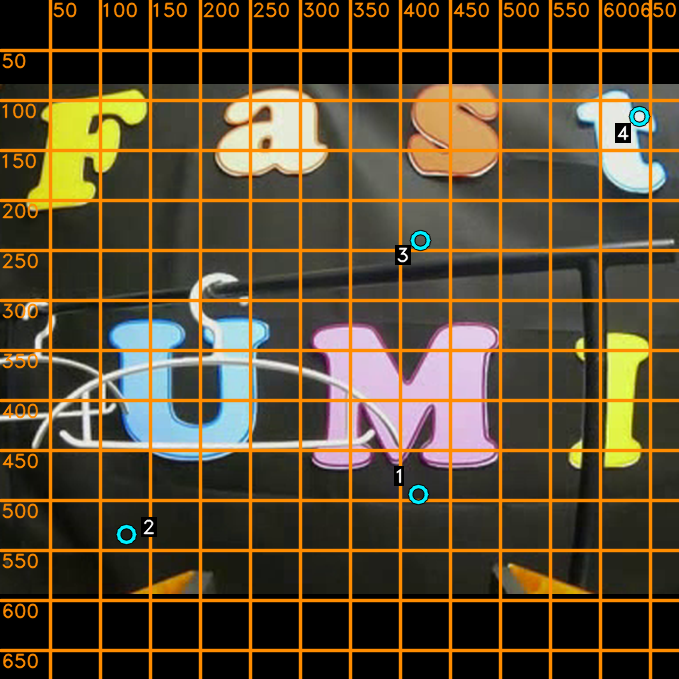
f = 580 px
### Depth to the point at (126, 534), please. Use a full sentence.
The depth of the point at (126, 534) is 41.3 inches.

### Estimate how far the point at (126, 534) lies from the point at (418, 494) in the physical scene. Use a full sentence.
The point at (126, 534) lies at a distance from the point at (418, 494) of about 23.9 inches.

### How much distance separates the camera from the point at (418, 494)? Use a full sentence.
From the viewpoint of this photo, the point at (418, 494) is 41.1 inches away.

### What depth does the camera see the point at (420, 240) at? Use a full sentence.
The estimated depth of the point at (420, 240) from the camera is 43.7 inches.

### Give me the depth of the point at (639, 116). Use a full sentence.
Measured from the camera, the point at (639, 116) is 42.2 inches away.

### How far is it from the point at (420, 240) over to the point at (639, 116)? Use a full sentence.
The distance from the point at (420, 240) to the point at (639, 116) is 24.9 inches.

